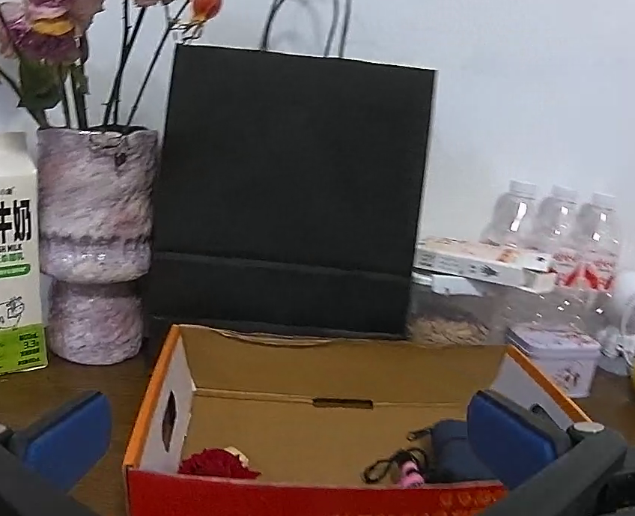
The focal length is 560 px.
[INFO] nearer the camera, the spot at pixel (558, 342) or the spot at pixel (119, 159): The spot at pixel (119, 159).
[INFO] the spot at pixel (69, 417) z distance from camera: 0.113 m.
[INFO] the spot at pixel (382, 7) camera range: 0.596 m.
